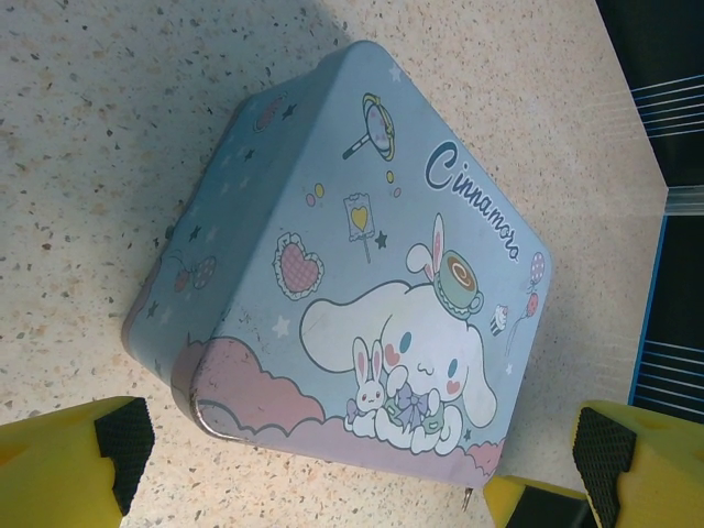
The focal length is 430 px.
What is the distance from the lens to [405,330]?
0.518 ft

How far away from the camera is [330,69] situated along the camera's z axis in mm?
133

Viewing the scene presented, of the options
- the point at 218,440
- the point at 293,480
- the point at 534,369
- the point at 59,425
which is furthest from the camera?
the point at 534,369

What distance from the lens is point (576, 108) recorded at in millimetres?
433

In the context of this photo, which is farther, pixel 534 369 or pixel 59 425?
pixel 534 369

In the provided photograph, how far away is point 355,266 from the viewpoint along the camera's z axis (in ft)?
0.455

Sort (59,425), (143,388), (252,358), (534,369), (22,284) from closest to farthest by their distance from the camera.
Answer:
(59,425) → (252,358) → (22,284) → (143,388) → (534,369)

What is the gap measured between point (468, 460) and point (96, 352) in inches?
6.41

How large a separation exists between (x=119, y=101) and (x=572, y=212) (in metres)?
0.427

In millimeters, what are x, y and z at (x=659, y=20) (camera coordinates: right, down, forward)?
(342, -270, 472)

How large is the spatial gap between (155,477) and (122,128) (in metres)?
0.139

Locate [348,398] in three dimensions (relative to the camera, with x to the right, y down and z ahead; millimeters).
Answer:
(-1, 45, 141)

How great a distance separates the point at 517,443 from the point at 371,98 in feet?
1.220

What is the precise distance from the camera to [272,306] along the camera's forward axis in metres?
0.119

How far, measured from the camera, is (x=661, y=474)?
0.218ft

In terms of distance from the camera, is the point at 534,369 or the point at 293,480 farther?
the point at 534,369

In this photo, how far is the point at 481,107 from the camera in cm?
31.5

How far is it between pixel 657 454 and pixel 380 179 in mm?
103

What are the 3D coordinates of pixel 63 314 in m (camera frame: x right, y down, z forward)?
(-0.101, 0.018, 0.149)

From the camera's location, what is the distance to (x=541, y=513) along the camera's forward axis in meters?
0.268

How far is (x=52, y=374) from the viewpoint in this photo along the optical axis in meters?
0.148

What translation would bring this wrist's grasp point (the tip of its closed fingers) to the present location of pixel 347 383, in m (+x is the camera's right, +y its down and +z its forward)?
(-0.003, 0.005, 0.047)

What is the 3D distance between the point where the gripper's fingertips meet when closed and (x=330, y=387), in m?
0.043

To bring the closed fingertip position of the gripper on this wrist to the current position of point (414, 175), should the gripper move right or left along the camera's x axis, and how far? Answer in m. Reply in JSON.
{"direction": "right", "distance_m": 0.021}

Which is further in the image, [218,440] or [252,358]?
[218,440]

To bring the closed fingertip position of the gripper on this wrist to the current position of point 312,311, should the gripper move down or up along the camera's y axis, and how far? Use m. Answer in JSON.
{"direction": "up", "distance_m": 0.020}

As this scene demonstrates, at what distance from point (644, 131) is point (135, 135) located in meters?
0.675
